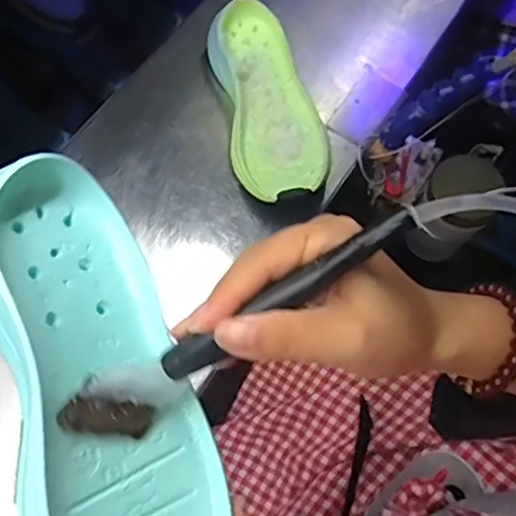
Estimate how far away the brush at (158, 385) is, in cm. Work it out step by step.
Opposite edges: (57, 416), (396, 232)
Physical size across the line of sight ≈ 16.1 cm
Size in pixels = √((396 - 57)² + (416 - 232)²) = 386 px
Focal length ≈ 620 px
Distance = focal length × physical size / size in pixels = 620 × 16.1 / 386 = 25.9 cm
